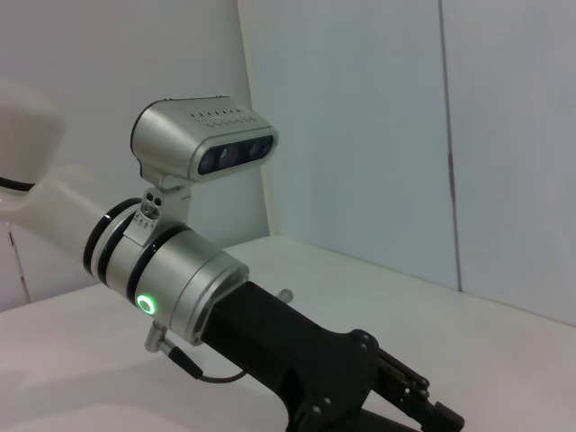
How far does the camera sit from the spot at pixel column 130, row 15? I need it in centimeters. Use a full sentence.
The z-distance from the camera to the spot at pixel column 130, row 15 is 74.7 cm.

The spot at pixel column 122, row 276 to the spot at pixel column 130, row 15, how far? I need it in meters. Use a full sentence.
In the real scene, the spot at pixel column 122, row 276 and the spot at pixel column 130, row 15 are separated by 0.547 m, point to point.

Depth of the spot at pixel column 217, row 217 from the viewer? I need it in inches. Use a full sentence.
Looking through the camera, the spot at pixel column 217, row 217 is about 33.6 in away.

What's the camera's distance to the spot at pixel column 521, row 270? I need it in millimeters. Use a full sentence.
Looking through the camera, the spot at pixel column 521, row 270 is about 509 mm away.

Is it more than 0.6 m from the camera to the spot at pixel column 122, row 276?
No.

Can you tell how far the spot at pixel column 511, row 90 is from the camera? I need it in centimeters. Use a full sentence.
The camera is separated from the spot at pixel column 511, row 90 by 47.8 cm.

